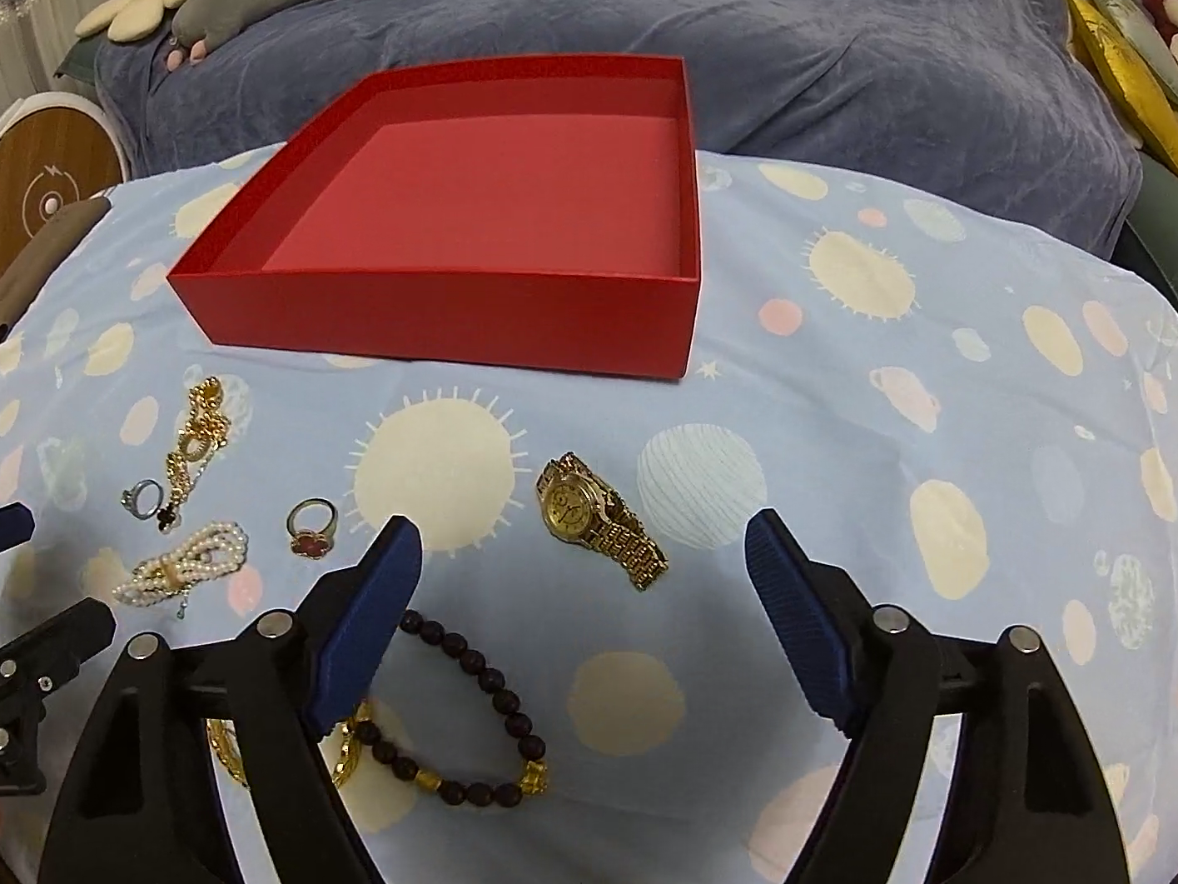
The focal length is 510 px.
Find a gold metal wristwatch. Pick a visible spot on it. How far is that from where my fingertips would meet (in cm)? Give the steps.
Where the fingertips would meet: pixel (584, 519), depth ≈ 12.9 cm
Gold metal wristwatch: pixel (600, 517), depth ≈ 15.6 cm
Ahead = object depth - fingertip depth = 15.6 - 12.9 = 2.7 cm
Right of the fingertips ≈ 0.5 cm
Down from the fingertips ≈ 0.7 cm
Distance = √(ahead² + right² + down²) = √(2.7² + 0.5² + 0.7²) = 2.8 cm
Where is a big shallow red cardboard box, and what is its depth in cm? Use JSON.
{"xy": [446, 230], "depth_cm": 25.9}
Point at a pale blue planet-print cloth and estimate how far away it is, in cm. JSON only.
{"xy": [954, 422], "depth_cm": 17.7}
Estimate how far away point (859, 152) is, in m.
0.610
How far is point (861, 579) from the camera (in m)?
0.142
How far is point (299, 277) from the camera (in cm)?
17.2
